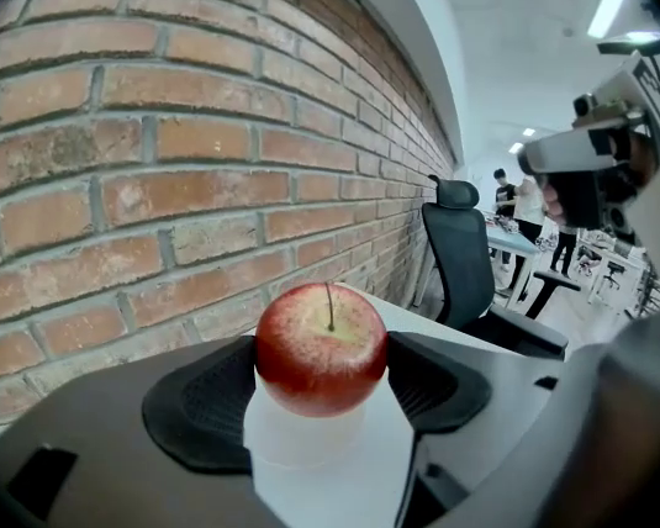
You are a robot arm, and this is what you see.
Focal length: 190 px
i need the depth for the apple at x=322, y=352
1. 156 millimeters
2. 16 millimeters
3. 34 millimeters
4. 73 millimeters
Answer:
4.
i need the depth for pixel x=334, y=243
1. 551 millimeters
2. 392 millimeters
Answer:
2.
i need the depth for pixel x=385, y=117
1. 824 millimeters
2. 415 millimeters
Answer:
2.
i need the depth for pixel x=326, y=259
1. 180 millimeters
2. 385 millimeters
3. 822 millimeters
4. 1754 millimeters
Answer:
2.
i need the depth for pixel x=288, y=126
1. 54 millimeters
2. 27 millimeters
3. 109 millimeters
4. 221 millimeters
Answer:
4.
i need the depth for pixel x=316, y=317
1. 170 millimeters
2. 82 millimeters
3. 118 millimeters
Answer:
2.
